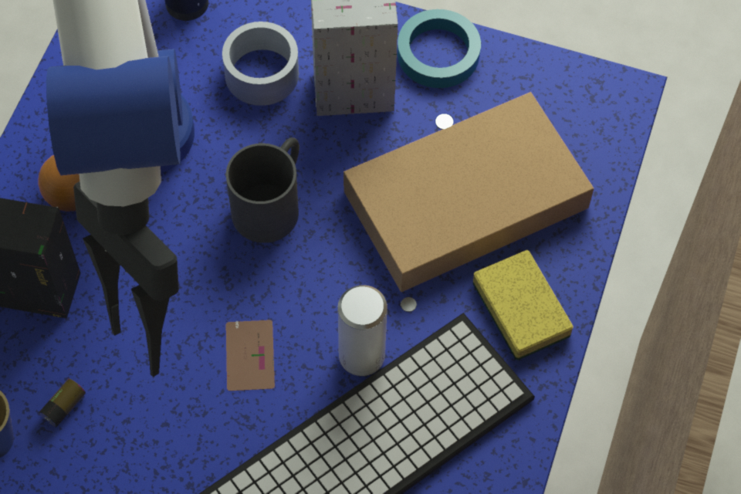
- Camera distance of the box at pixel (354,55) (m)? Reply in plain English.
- Estimated at 1.86m.
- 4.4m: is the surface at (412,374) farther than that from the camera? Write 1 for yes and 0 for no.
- 0
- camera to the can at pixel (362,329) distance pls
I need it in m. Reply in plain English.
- It's roughly 1.69m from the lens.
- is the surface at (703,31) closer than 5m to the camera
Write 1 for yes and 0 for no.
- 1
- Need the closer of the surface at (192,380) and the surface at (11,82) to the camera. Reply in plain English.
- Pretty sure it's the surface at (192,380).
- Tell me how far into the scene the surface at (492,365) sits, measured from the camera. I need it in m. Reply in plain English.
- Around 1.79m.
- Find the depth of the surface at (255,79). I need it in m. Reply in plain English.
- Estimated at 1.93m.
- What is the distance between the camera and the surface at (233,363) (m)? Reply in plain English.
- About 1.81m.
